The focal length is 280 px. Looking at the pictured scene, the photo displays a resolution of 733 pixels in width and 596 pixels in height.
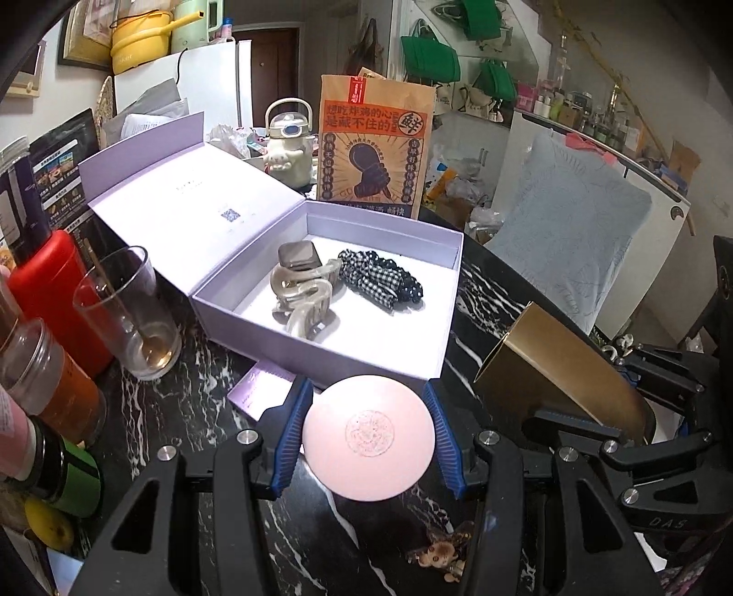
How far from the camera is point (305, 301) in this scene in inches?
9.93

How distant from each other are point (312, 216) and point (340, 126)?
0.134 m

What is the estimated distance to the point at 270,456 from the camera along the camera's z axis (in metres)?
0.071

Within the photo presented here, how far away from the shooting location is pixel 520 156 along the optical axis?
4.330 ft

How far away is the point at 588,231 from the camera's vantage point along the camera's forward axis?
0.609 m

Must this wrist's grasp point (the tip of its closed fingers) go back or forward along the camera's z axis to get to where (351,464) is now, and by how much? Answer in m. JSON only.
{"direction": "back", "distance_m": 0.043}

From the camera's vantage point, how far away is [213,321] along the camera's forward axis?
0.231 meters

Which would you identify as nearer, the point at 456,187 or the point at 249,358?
the point at 249,358

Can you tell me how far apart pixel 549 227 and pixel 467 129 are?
68.44 inches

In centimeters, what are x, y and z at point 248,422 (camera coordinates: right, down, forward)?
(-9.6, 9.2, 20.4)

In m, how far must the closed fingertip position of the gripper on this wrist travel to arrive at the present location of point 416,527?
0.125

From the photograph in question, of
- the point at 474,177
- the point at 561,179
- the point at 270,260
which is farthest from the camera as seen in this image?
the point at 474,177

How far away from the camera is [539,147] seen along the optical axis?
654mm

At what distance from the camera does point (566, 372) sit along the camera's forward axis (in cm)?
10.4

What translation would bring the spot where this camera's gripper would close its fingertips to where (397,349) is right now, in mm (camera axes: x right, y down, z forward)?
(31, 2, 134)

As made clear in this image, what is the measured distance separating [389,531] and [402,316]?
0.208m

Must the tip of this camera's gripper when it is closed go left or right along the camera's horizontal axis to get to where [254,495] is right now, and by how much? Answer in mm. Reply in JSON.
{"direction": "left", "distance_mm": 29}

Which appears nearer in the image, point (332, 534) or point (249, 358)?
point (332, 534)

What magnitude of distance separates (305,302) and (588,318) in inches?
31.75

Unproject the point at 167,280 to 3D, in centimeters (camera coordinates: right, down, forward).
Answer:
(-18.6, -2.8, 21.6)

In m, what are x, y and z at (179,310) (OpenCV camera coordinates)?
(-0.224, 0.000, 0.286)

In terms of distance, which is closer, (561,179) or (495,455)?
(495,455)

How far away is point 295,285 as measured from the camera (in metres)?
0.270

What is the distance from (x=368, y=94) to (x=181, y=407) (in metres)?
0.406

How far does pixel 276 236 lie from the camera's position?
1.075ft

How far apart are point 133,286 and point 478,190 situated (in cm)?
202.4

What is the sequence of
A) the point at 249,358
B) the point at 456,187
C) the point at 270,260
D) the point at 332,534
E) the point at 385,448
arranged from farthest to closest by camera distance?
the point at 456,187 → the point at 270,260 → the point at 249,358 → the point at 332,534 → the point at 385,448
